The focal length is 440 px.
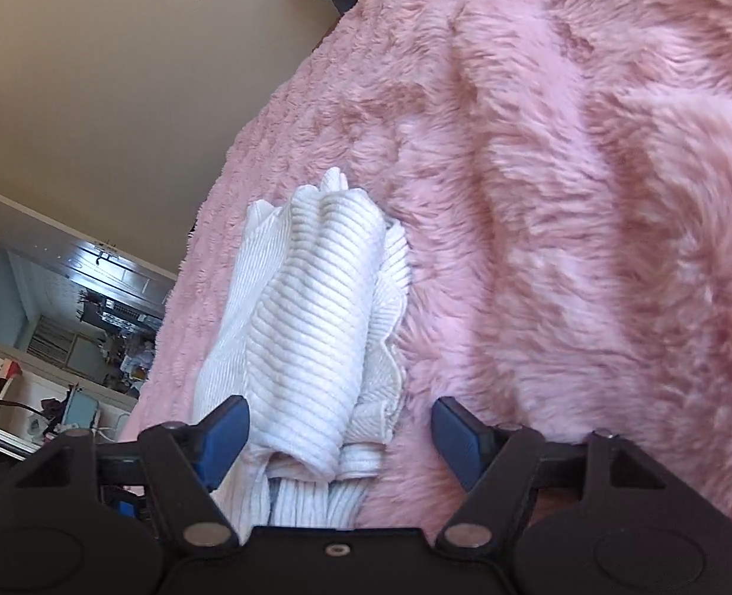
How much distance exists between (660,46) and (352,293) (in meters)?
0.152

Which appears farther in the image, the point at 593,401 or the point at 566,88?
the point at 566,88

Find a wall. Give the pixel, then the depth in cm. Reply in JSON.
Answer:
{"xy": [98, 70], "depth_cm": 156.2}

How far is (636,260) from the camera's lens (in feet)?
0.337

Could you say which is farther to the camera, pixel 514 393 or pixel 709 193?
pixel 514 393

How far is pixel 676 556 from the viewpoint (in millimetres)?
42

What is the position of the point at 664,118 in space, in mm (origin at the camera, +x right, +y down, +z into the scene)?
(88, -52, 98)

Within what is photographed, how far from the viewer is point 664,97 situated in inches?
3.95

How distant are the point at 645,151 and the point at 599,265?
3.7 centimetres

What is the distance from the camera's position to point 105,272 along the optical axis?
278.7 cm

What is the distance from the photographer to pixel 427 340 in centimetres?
16.5

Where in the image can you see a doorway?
[87,307]

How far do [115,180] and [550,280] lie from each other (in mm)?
2612

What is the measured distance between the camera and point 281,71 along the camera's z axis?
1.575 m

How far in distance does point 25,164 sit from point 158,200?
1.015 meters

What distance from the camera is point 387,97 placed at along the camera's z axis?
0.287m

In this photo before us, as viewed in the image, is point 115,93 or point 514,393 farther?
point 115,93

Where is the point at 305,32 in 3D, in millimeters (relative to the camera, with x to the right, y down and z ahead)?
(-209, -990, 1417)

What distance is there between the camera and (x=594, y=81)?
0.427ft
